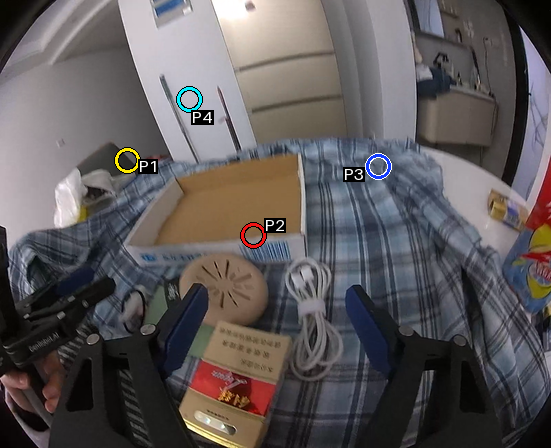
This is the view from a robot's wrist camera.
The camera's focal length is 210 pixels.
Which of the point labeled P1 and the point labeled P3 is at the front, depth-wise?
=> the point labeled P3
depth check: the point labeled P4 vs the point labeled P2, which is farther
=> the point labeled P4
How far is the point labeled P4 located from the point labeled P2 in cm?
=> 166 cm
